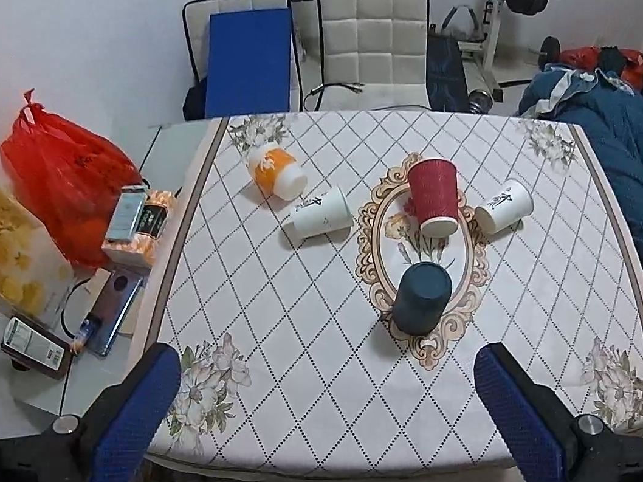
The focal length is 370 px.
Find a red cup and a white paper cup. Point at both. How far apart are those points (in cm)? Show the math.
Red cup: at (432, 180), depth ≈ 58.4 cm
White paper cup: at (510, 205), depth ≈ 56.4 cm
Offset in the image plane ≈ 13.9 cm
Depth offset = 58.4 − 56.4 = 2.0 cm
Total distance = √(offset in the image plane² + depth offset²) = √(13.9² + 2.0²) = 14.0 cm
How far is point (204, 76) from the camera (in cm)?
136.4
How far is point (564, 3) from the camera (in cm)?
183.0
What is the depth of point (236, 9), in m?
1.16
